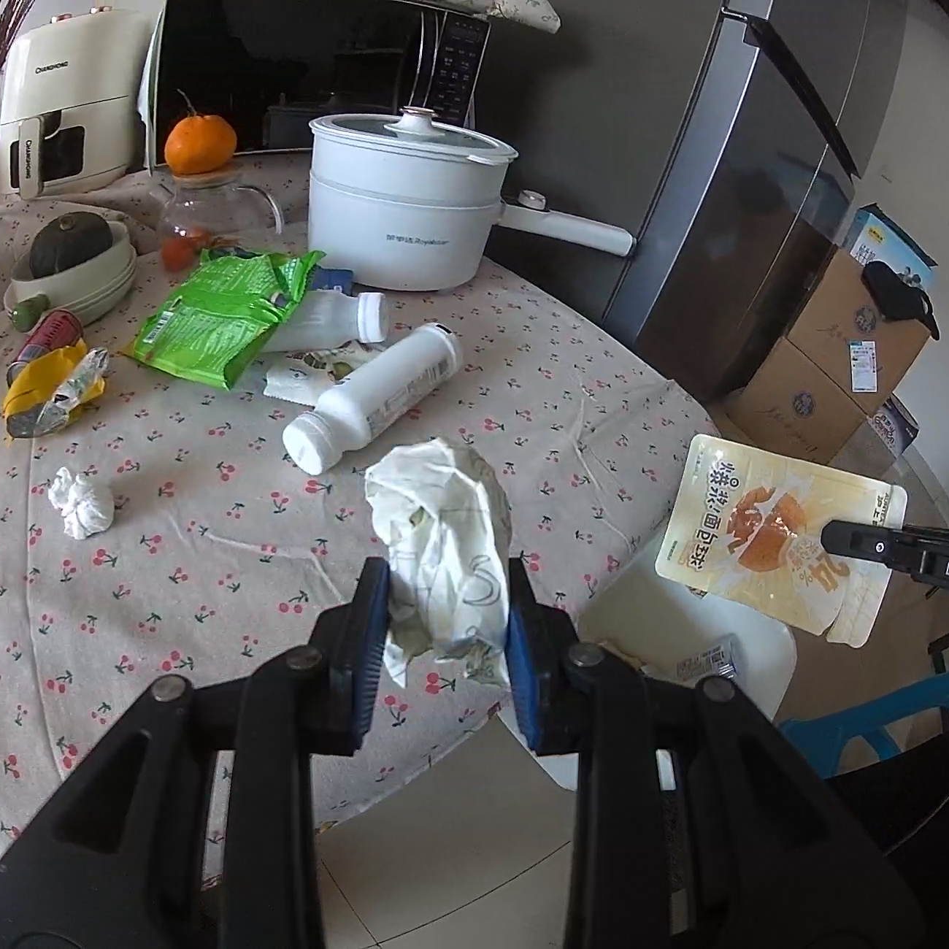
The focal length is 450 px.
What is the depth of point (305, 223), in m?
0.572
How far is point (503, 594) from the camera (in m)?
0.105
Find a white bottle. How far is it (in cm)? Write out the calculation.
Location: (386, 387)
Edge pixels: (353, 371), (393, 422)
Size in pixels = √((393 − 353)² + (422 − 371)²) = 65 px
Real size ≈ 4.6 cm
Depth = focal length × real size / size in pixels = 450 × 4.6 / 65 = 31.8 cm
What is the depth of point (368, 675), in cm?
8.0
